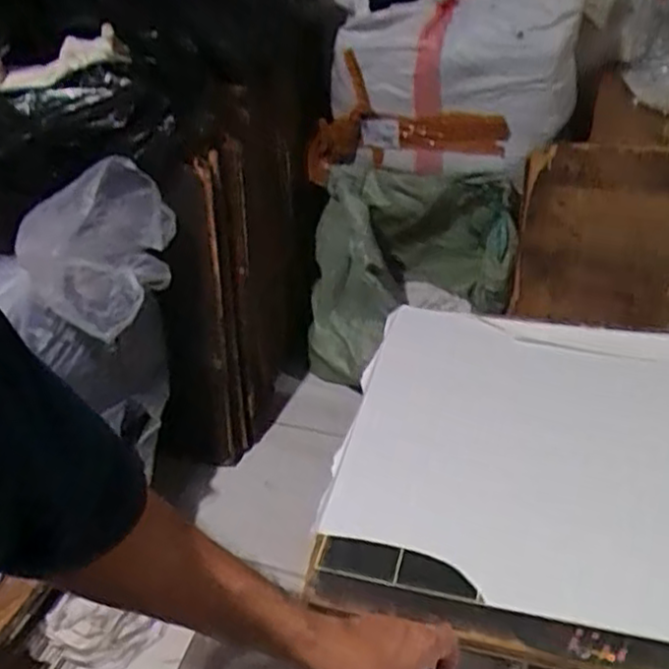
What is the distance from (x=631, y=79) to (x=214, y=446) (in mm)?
1344

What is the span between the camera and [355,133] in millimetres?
1846

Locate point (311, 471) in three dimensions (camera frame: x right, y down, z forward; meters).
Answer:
(-0.059, 0.347, 1.808)

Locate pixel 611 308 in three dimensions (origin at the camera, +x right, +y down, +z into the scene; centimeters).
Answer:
(53.9, -5.1, 139.1)

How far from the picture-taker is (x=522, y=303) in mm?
1481

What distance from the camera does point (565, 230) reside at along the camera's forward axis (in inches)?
53.68

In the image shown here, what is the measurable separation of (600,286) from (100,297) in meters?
0.960

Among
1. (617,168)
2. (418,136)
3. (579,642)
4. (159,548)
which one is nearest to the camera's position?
(159,548)

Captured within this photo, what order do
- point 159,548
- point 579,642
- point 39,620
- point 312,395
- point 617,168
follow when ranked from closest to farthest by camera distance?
point 159,548
point 579,642
point 617,168
point 39,620
point 312,395

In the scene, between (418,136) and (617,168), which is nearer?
(617,168)

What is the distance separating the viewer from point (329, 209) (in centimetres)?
180.6

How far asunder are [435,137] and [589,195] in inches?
22.59

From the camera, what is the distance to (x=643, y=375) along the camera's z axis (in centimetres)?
113.6

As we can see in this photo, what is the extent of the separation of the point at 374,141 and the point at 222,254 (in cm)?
52.9

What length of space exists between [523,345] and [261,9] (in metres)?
0.929

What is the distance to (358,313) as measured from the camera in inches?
70.86

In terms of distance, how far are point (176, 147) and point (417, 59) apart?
0.614 metres

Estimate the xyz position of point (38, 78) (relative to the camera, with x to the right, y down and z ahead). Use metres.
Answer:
(-0.610, -0.528, 1.474)

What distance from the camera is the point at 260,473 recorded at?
6.029 ft

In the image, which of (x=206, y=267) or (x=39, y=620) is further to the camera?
(x=206, y=267)

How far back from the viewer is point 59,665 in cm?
138.6

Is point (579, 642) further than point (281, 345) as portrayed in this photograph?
No

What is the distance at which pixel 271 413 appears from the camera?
6.489ft
